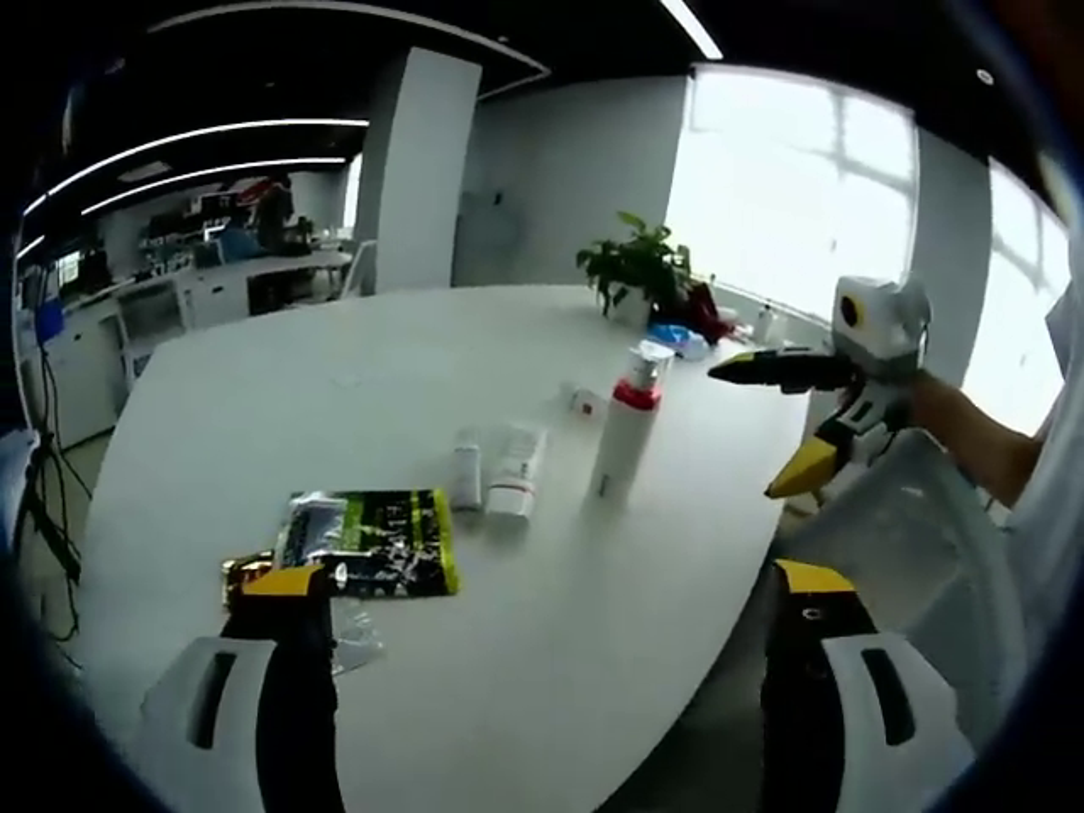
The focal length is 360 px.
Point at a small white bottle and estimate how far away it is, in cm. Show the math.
Position in the image: (637, 393)
Edge pixels: (607, 419), (649, 433)
Apparent size = sqrt((649 - 607)^2 + (433 - 419)^2) = 44 px
Physical size ≈ 3.9 cm
Depth = focal length * physical size / apparent size = 360 * 3.9 / 44 = 31.9 cm
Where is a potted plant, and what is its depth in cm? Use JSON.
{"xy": [637, 275], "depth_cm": 98.4}
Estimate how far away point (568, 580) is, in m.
0.268
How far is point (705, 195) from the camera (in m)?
2.038
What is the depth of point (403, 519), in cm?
29.4
